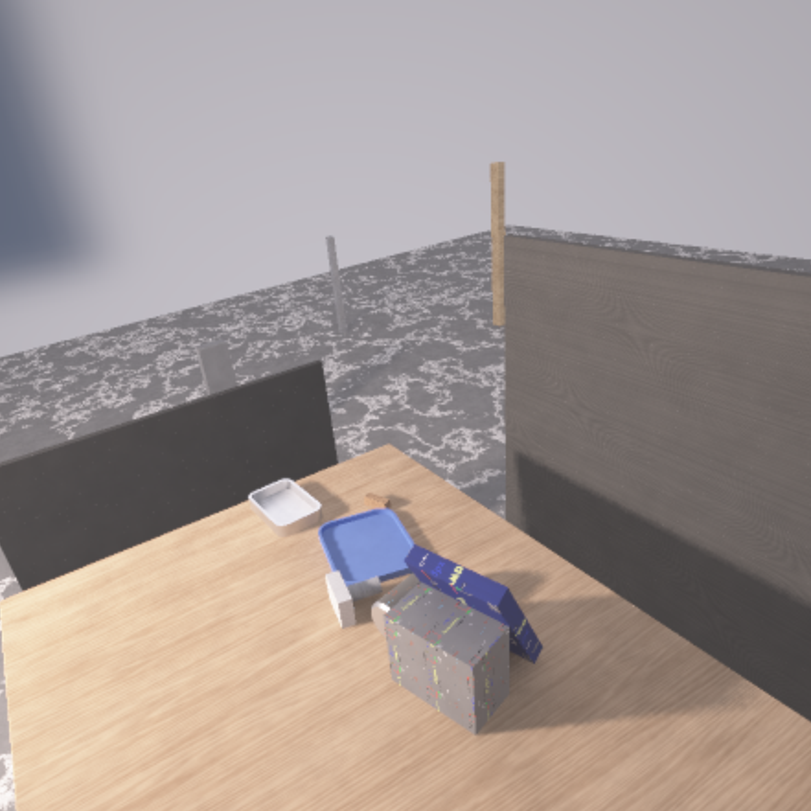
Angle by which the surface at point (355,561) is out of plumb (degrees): 90
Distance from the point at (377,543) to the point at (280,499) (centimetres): 25.5
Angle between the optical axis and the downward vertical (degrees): 64
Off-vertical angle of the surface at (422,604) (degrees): 90
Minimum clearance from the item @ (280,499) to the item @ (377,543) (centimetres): 3.0
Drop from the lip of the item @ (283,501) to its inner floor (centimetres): 2.0
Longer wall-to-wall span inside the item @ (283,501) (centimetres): 13.6
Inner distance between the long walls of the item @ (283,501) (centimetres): 8.5
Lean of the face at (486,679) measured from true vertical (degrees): 0
